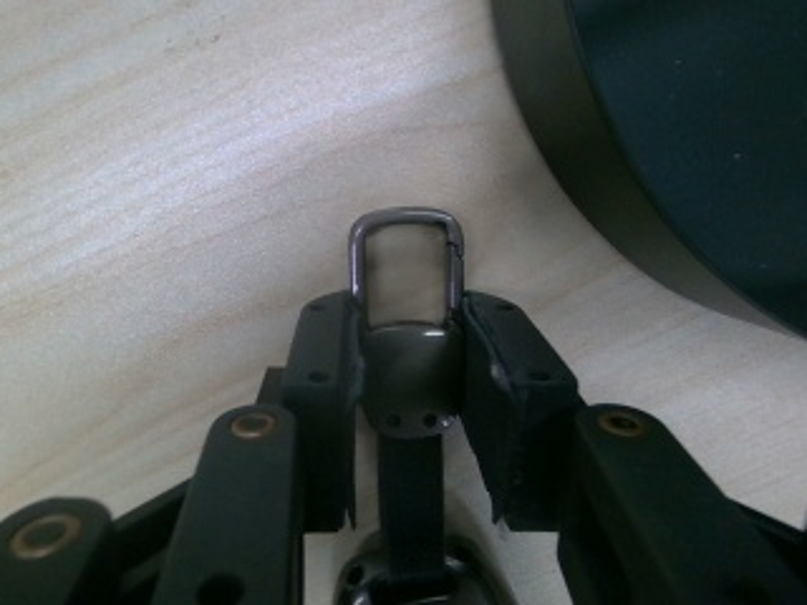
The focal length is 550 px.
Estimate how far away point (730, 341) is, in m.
0.110
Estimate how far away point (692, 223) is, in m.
0.104
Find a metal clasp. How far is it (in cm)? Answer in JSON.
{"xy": [407, 258], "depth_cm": 10.2}
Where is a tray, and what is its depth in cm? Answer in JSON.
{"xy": [730, 152], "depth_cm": 10.2}
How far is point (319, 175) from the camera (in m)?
0.103
